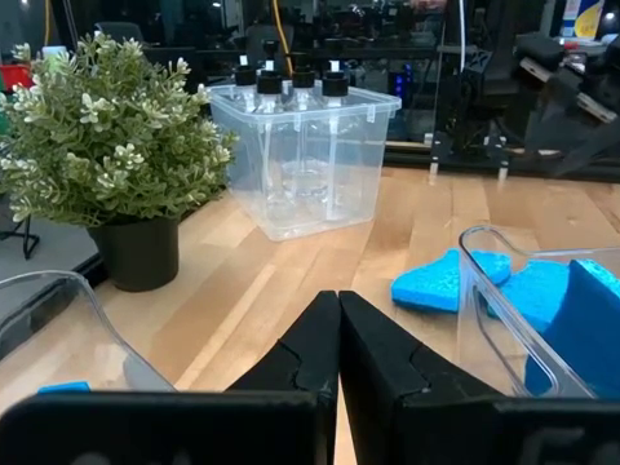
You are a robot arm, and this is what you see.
<question>For my depth test, please say which of the surface at (495, 134) and the surface at (315, 147) is the farther object. Tell me briefly.</question>
<answer>The surface at (495, 134) is further.</answer>
<question>How far are the surface at (495, 134) and the surface at (315, 147) from each other? Answer in m. Roughly is fine. Tell me briefly.</question>
<answer>Straight line: 0.40 m.</answer>
<question>Looking at this photo, what's the depth of the surface at (258, 291)? Answer in m. Roughly is fine. Tell me briefly.</question>
<answer>Roughly 0.40 m.</answer>
<question>am i right that the surface at (208, 424) is further from camera than the surface at (18, 164)
Reply YES or NO.</question>
<answer>NO</answer>
